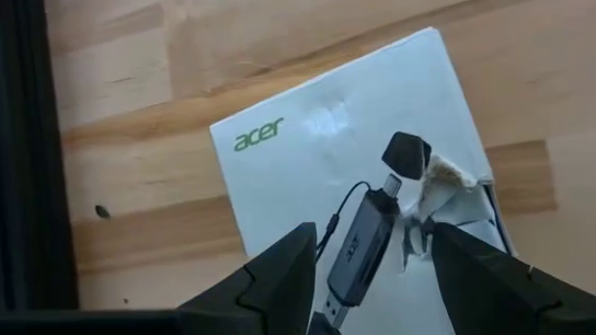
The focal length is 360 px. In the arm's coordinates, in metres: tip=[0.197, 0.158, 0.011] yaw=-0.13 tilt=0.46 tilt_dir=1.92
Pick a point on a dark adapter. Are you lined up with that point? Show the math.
Dark adapter: at (357, 244)
Spot straight below the gripper: (382, 232)
Gap right in the picture ~ -0.009 m
Gap up in the picture ~ -0.004 m
Picture right, in the arm's axes = (cos(yaw), sin(yaw)) = (cos(-0.13), sin(-0.13)) = (0.992, -0.130)
Picture up, in the arm's axes = (-sin(yaw), cos(yaw)) = (0.130, 0.992)
Move = gap right * picture right + gap up * picture up = -0.009 * (0.992, -0.130) + (-0.004) * (0.130, 0.992) = (-0.009, -0.003) m
New position = tip + move = (0.197, 0.158) + (-0.009, -0.003) = (0.188, 0.155) m
Distance to move = sqrt((-0.009)**2 + (-0.003)**2) = 0.009 m
Lined up (within 0.02 m)? 0.009 < 0.02, so yes
